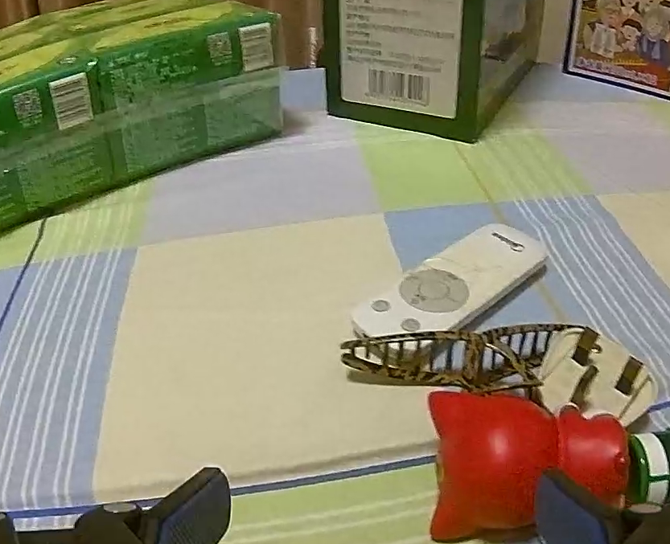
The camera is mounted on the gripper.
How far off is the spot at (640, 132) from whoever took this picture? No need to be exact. Looks like 465 millimeters.
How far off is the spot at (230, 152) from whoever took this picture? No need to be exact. Looks like 427 millimeters.
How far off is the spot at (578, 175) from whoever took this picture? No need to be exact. Looks like 397 millimeters.
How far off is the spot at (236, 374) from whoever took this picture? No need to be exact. Looks like 256 millimeters.
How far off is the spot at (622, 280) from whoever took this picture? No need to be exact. Looks like 302 millimeters.
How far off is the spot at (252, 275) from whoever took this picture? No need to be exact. Looks like 313 millimeters.
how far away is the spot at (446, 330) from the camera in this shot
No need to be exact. Looks like 254 millimeters.
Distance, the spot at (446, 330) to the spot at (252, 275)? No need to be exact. Close to 111 millimeters.
